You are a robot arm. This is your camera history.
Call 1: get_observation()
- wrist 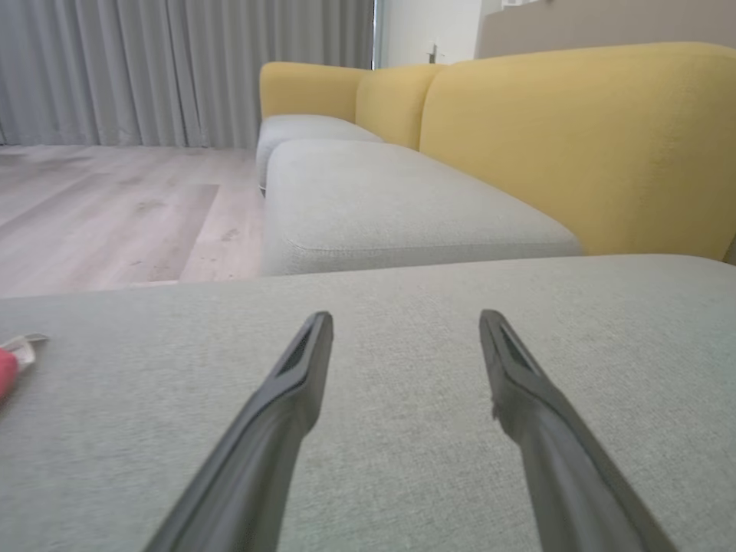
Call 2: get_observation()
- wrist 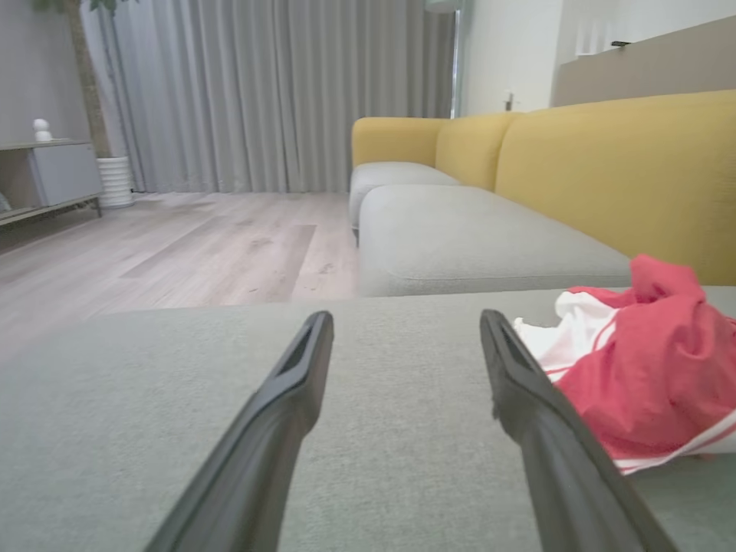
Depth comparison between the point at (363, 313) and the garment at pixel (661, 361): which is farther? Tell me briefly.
The point at (363, 313) is further.
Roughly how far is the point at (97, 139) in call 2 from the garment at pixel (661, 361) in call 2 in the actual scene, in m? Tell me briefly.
Roughly 3.52m.
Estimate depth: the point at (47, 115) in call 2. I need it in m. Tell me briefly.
Its depth is about 2.65m.
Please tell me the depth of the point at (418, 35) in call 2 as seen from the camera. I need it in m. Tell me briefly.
About 3.32m.
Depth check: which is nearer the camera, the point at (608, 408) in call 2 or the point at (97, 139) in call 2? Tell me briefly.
the point at (608, 408) in call 2
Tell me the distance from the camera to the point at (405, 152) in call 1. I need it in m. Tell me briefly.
Somewhere near 1.32m.
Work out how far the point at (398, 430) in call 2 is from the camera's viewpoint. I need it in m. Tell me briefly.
The point at (398, 430) in call 2 sits about 0.25m away.
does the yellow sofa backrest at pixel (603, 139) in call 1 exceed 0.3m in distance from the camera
Yes
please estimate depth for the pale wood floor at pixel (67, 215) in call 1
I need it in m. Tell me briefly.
1.62m.
